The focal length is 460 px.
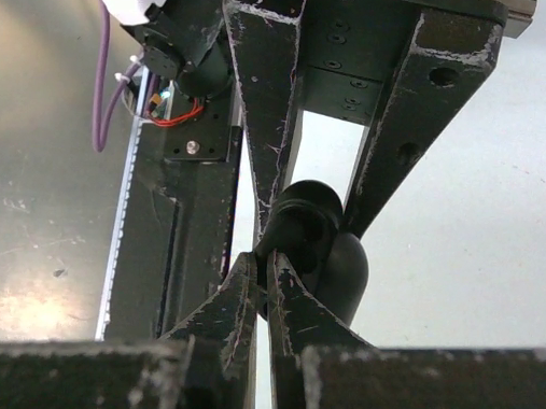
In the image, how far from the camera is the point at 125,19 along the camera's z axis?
1.266ft

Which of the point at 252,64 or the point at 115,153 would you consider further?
the point at 115,153

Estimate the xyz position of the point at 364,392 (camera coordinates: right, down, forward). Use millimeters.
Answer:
(6, 13, 32)

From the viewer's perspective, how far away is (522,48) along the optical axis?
46.5cm

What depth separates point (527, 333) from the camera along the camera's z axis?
0.392 m

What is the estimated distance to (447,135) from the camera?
1.495 feet

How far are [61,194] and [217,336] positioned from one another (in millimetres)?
503

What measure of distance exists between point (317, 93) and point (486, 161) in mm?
316

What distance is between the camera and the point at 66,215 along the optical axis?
516 millimetres

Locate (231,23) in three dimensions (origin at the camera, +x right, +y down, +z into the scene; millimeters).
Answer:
(-11, -49, 125)

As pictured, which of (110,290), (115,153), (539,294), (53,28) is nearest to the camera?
(539,294)

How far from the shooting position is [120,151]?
0.526 m

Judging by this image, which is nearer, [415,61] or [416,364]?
[416,364]

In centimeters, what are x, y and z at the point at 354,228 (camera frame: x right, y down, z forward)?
(3.0, 0.9, 17.0)

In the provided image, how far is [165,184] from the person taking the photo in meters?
0.500

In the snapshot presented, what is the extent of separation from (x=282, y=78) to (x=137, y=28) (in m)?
0.306

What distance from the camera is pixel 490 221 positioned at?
424 mm

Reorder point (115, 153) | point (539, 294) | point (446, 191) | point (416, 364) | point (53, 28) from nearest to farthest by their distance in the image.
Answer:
point (416, 364) < point (539, 294) < point (446, 191) < point (115, 153) < point (53, 28)

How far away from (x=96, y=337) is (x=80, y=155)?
0.688ft

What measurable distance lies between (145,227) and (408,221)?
268 mm

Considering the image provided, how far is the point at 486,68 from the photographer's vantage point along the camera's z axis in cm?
11.4

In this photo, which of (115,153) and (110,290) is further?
(115,153)
